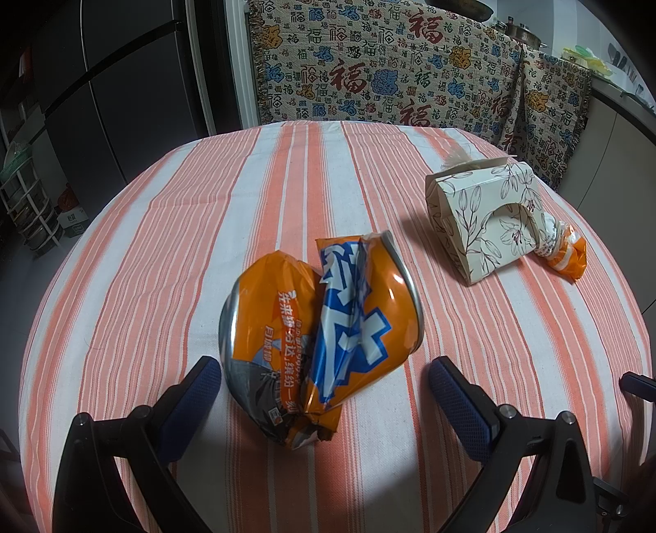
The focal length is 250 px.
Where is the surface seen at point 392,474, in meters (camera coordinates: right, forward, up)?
(0.030, 0.083, -0.082)

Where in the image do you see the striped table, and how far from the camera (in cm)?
[122, 246], 16.8 cm

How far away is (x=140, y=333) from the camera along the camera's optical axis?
124 mm

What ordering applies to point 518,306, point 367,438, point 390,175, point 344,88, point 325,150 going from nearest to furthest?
point 367,438 → point 518,306 → point 390,175 → point 325,150 → point 344,88

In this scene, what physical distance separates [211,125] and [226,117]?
6.4 cm

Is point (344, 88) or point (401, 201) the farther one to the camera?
point (344, 88)

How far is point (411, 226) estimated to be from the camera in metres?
0.172

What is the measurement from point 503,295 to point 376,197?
12.1 cm

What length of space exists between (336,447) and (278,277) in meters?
0.076

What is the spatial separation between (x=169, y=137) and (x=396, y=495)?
1029mm

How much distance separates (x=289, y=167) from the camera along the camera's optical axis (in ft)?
0.729

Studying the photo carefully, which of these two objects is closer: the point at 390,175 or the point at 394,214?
the point at 394,214

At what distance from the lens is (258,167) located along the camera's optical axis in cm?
22.5

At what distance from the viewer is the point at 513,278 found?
0.469 feet

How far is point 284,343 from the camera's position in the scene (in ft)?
0.280

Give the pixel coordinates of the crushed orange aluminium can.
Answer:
(315, 319)

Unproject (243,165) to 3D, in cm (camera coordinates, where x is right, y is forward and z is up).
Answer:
(-8.1, 23.0, 12.2)

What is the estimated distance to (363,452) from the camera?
0.091 m

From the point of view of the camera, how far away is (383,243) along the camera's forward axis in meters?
0.086
